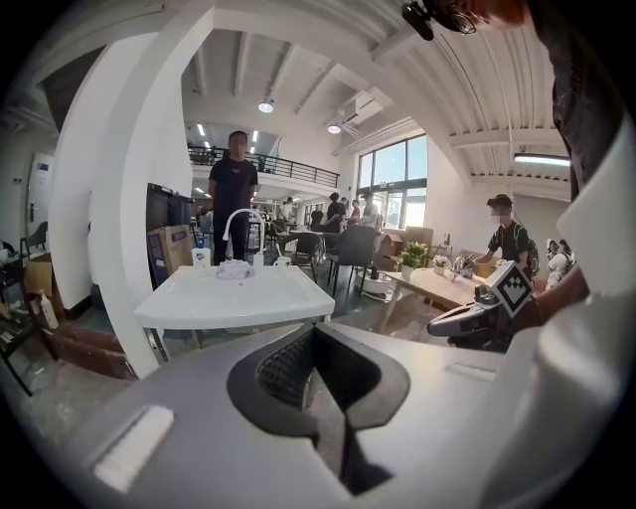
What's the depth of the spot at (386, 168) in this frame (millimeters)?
approximately 5191 millimeters

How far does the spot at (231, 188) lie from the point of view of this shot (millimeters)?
approximately 1300 millimeters

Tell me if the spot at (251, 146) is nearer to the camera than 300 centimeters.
no

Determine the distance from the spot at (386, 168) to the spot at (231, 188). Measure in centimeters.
approximately 597.5 centimeters

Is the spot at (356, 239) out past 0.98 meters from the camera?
yes

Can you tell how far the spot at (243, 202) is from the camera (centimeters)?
approximately 142.2 centimeters

